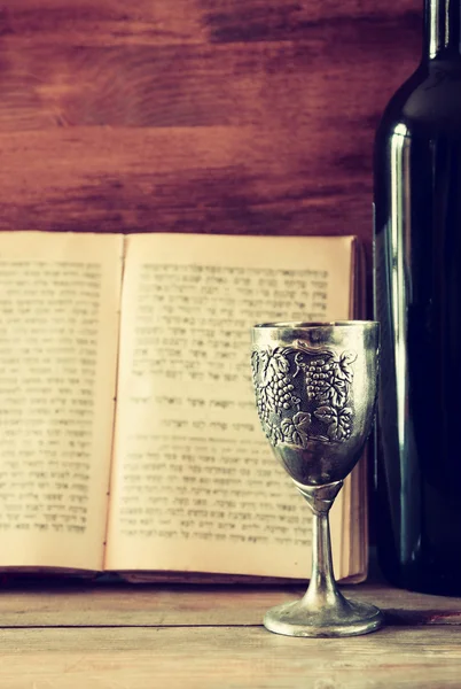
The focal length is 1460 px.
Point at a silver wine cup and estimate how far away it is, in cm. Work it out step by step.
Position in the image: (318, 447)
Edge pixels: (313, 323), (325, 635)
Apparent size = √((325 − 313)² + (635 − 323)²) = 312 px
Physical size ≈ 13.5 cm
Depth = focal length × physical size / apparent size = 1460 × 13.5 / 312 = 63.2 cm
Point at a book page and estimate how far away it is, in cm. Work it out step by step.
Position in the image: (211, 402)
Edge pixels: (190, 570), (229, 237)
Apparent size = √((229 − 190)² + (570 − 237)²) = 335 px
Physical size ≈ 16.5 cm
Depth = focal length × physical size / apparent size = 1460 × 16.5 / 335 = 71.9 cm
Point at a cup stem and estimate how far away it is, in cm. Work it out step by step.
Position in the image: (321, 549)
Edge pixels: (321, 486), (323, 609)
Apparent size = √((323 − 321)² + (609 − 486)²) = 123 px
Physical size ≈ 5.4 cm
Depth = focal length × physical size / apparent size = 1460 × 5.4 / 123 = 64.1 cm
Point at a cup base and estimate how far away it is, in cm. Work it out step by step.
Position in the image: (323, 619)
Edge pixels: (264, 620), (383, 619)
Apparent size = √((383 − 264)² + (620 − 619)²) = 119 px
Physical size ≈ 5.1 cm
Depth = focal length × physical size / apparent size = 1460 × 5.1 / 119 = 62.6 cm
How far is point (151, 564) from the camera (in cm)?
69.3
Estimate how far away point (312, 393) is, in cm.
62.8
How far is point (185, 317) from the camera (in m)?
0.730
